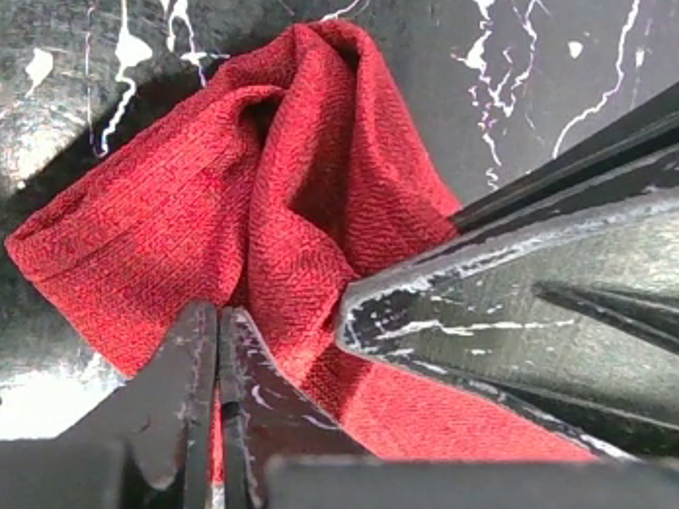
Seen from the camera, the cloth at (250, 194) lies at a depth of 0.156 m.
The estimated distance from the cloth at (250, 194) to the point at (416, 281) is 0.047 m.
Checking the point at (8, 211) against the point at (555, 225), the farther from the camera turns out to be the point at (8, 211).
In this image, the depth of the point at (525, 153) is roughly 0.231 m.
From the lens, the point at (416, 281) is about 0.124 m away.
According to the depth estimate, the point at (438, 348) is 0.131 m from the camera.
